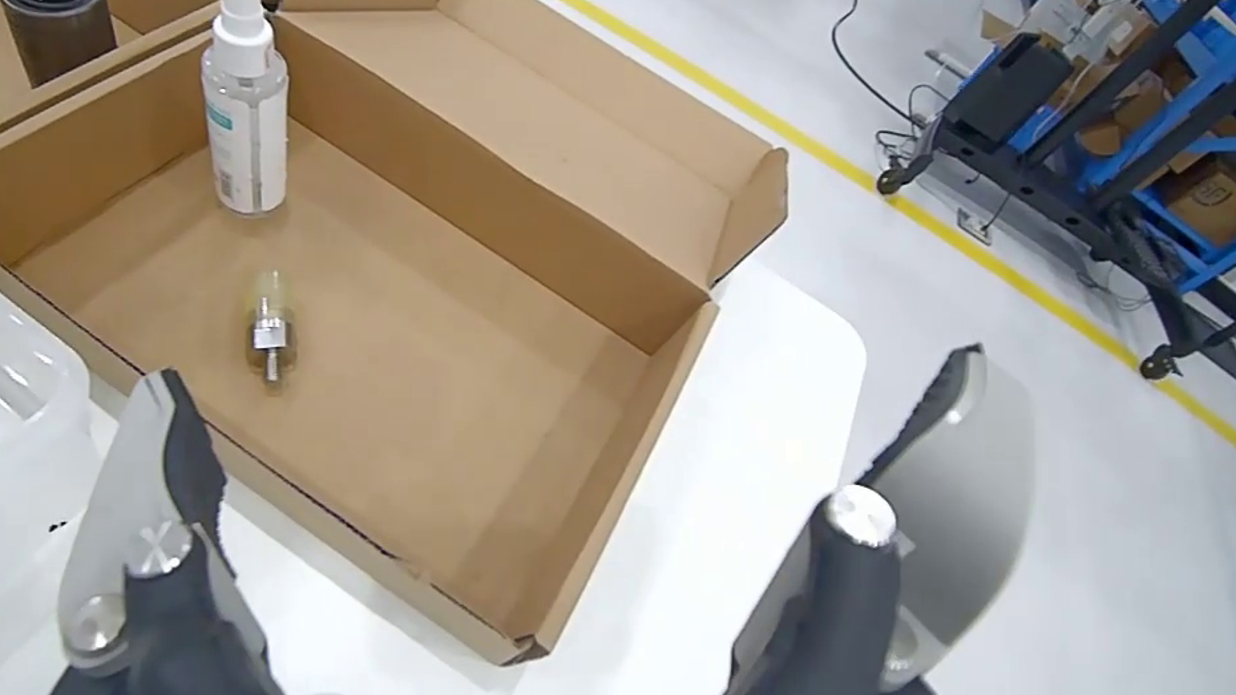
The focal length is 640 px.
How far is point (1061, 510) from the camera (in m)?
1.322
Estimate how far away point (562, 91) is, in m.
0.549
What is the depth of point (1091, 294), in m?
1.875
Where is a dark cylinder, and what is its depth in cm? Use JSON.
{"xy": [55, 5], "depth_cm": 33.1}
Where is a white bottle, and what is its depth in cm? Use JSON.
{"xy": [243, 69], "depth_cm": 30.2}
